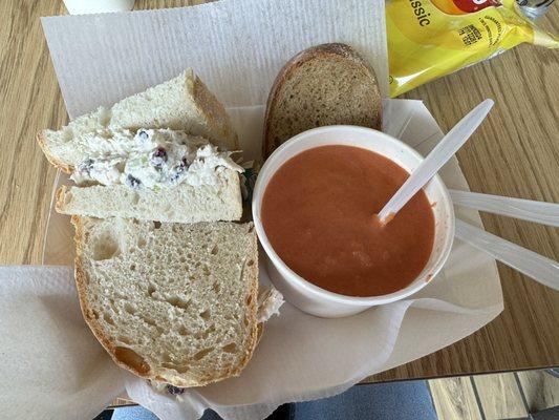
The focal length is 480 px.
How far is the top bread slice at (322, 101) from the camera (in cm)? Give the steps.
Edges: (263, 122), (381, 92)
Physical size parallel to the image plane ~ 8.1 cm
Size in the image = sqrt((381 - 263)**2 + (122 - 92)**2) = 122 px
Distance = focal length * physical size / size in the image = 480 * 8.1 / 122 = 31.9 cm
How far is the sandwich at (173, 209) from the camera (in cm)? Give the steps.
Edges: (123, 98), (203, 387)
Physical size parallel to the image plane ~ 17.4 cm
Size in the image = sqrt((203 - 123)**2 + (387 - 98)**2) = 300 px
Distance = focal length * physical size / size in the image = 480 * 17.4 / 300 = 27.8 cm
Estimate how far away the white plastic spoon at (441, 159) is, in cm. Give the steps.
Edges: (492, 99), (378, 221)
Physical size parallel to the image plane ~ 9.4 cm
Size in the image = sqrt((492 - 378)**2 + (221 - 99)**2) = 167 px
Distance = focal length * physical size / size in the image = 480 * 9.4 / 167 = 27.0 cm
